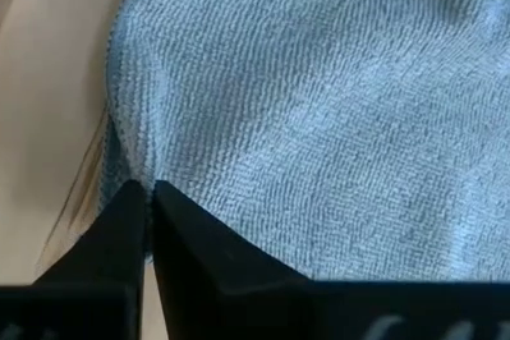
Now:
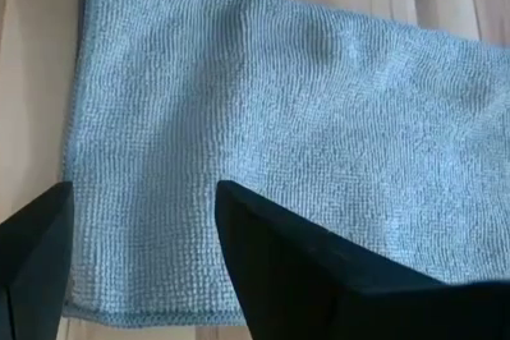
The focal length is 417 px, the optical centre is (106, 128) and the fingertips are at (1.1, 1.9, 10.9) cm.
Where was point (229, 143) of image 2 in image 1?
[304, 90]
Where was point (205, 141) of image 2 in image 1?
[278, 79]
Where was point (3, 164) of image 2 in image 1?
[32, 15]
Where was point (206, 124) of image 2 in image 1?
[284, 59]
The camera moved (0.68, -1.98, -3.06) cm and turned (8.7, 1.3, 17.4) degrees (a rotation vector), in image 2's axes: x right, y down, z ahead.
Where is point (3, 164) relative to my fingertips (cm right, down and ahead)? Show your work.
Match in image 1: (32, 15)
Lens distortion: small
Without the rotation = (32, 15) rotated by (-8.7, -1.3, -17.4) degrees = (4, 107)
Parallax in y = 107 - 164 = -57 px
Pixels from centre = 107 - 128 = -21 px
Depth = (focal length * move down - pixels from centre * move ahead) / parallax = (417 * (-1.98) - (-21) * (-3.06)) / (-57) = (-825.66 - 64.26) / (-57) = -889.92 / (-57) = 15.6 cm
Right of the camera = (x - centre x) * depth / focal length = (3 - 106) * 15.6 / 417 = -3.9 cm
Down from the camera = (y - centre y) * depth / focal length = (164 - 128) * 15.6 / 417 = 1.3 cm
From the fingertips = (right, down, depth) - fingertips = (-3.9, 1.3, 15.6) - (1.1, 1.9, 10.9) = (-5.0, -0.6, 4.7) cm
Between the fingers? no
